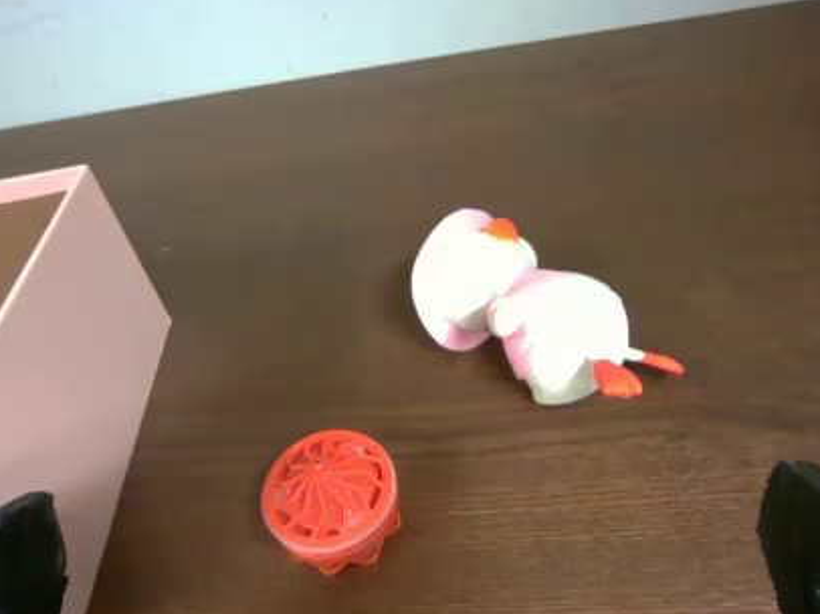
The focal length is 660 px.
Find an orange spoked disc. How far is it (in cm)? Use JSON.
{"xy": [332, 516], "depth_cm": 24.0}
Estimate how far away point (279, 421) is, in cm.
30.6
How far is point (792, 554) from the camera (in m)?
0.085
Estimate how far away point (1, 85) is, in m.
0.623
